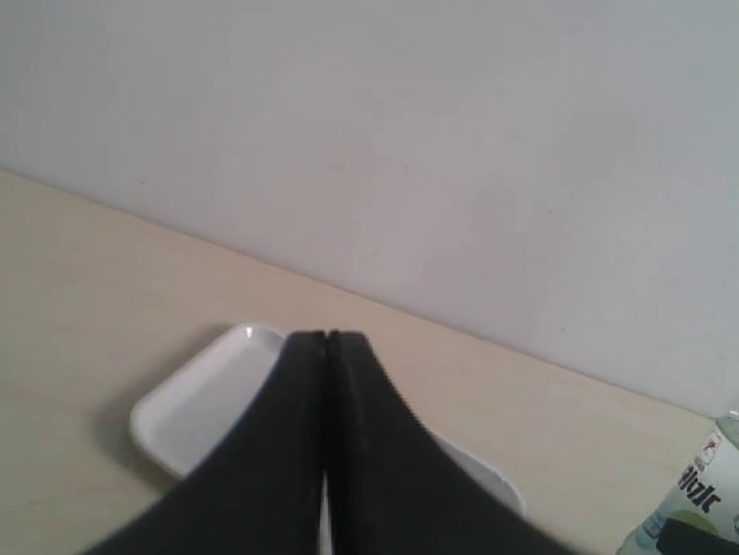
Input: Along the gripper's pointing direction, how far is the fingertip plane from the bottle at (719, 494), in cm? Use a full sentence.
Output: Measured along the approach axis, the fingertips are short of the bottle at (719, 494) by 22.6 cm.
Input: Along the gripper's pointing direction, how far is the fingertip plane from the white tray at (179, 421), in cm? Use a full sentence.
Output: Measured along the approach axis, the fingertips are short of the white tray at (179, 421) by 26.7 cm.
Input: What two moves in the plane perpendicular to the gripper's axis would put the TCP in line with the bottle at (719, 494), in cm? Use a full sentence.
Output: To line the gripper up with the bottle at (719, 494) in its own frame, it should move 23.7 cm to the right and 24.0 cm down.
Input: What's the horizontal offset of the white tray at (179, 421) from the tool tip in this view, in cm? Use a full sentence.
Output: Measured left/right from the fingertips, the white tray at (179, 421) sits 9.7 cm to the left.
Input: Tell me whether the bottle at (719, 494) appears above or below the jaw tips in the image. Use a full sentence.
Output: In the image, the bottle at (719, 494) is below the jaw tips.
